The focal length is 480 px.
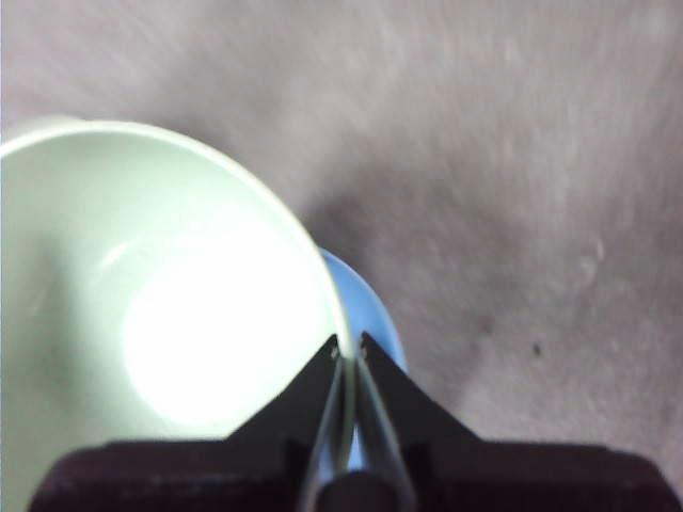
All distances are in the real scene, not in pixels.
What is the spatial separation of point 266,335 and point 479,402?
11.9cm

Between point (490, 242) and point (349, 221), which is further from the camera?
point (349, 221)

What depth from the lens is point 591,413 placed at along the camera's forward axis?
216 millimetres

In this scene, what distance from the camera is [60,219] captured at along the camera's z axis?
16.0 centimetres

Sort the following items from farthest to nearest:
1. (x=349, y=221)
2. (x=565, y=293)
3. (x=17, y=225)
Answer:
(x=349, y=221)
(x=565, y=293)
(x=17, y=225)

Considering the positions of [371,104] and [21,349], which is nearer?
[21,349]

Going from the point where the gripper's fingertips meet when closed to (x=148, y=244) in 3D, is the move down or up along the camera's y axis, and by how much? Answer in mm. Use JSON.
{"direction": "up", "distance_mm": 29}

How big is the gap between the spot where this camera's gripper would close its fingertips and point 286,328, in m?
0.038

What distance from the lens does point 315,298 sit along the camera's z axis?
15.9cm

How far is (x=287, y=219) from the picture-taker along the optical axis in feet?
0.448

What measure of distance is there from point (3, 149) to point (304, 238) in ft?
0.297

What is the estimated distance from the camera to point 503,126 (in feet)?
0.863

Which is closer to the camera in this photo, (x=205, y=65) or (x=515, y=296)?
(x=515, y=296)

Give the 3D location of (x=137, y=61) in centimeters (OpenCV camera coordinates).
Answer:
(-15.6, -14.1, 35.4)

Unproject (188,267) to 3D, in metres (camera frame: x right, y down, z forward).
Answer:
(-0.059, 0.005, 0.176)

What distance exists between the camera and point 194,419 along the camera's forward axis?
0.173 metres

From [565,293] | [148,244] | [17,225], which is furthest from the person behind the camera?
[565,293]

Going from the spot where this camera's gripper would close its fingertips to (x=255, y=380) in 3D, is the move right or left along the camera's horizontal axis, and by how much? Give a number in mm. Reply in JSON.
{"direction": "left", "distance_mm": 33}

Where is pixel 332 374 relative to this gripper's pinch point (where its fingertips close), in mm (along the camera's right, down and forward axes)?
(-4, 0, -29)

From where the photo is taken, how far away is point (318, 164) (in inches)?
11.39

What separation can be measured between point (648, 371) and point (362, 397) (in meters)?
0.169

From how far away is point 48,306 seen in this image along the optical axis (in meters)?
0.168

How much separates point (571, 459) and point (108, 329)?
0.165 meters

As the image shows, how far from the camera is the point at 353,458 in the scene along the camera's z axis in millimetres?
172

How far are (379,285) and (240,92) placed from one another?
0.164 metres

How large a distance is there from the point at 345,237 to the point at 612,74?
6.51 inches

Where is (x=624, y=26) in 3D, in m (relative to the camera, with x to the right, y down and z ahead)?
(0.148, -0.123, 0.260)
